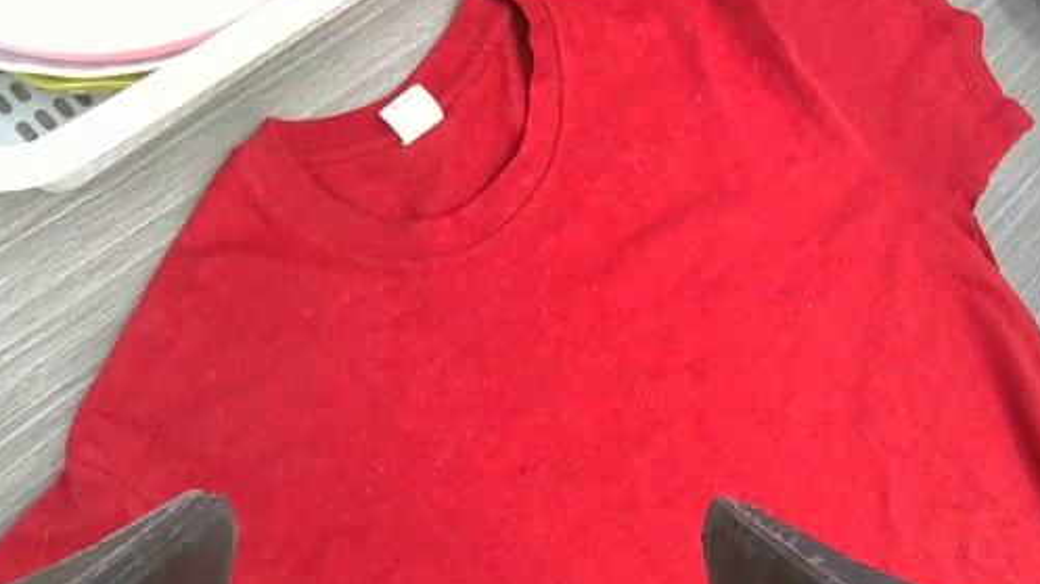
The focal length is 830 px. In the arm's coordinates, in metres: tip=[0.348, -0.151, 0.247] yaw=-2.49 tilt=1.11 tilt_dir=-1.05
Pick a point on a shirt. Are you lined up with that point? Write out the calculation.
Shirt: pixel (676, 271)
Where the gripper would land if lowered straight down: (338, 562)
Error right in the picture ≈ 0.173 m
Error up in the picture ≈ 0.155 m
Picture right, in the arm's axes = (cos(yaw), sin(yaw)) = (cos(-2.49), sin(-2.49)) = (-0.795, -0.606)
Picture up, in the arm's axes = (-sin(yaw), cos(yaw)) = (0.606, -0.795)
Move = error right * picture right + error up * picture up = 0.173 * (-0.795, -0.606) + 0.155 * (0.606, -0.795) = (-0.044, -0.228) m
Target = tip + move = (0.348, -0.151) + (-0.044, -0.228) = (0.304, -0.379) m
Length of the move = sqrt((-0.044)^2 + (-0.228)^2) = 0.232 m
Lined up (within 0.02 m)? 0.232 >= 0.02, so no
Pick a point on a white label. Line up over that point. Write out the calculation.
White label: pixel (415, 114)
Where the gripper would land if lowered straight down: (338, 562)
Error right in the picture ≈ 0.028 m
Error up in the picture ≈ 0.216 m
Picture right, in the arm's axes = (cos(yaw), sin(yaw)) = (cos(-2.49), sin(-2.49)) = (-0.795, -0.606)
Picture up, in the arm's axes = (-sin(yaw), cos(yaw)) = (0.606, -0.795)
Move = error right * picture right + error up * picture up = 0.028 * (-0.795, -0.606) + 0.216 * (0.606, -0.795) = (0.109, -0.189) m
Target = tip + move = (0.348, -0.151) + (0.109, -0.189) = (0.457, -0.340) m
Length of the move = sqrt(0.109^2 + (-0.189)^2) = 0.218 m
Lined up before the move (within 0.02 m)? 0.218 >= 0.02, so no
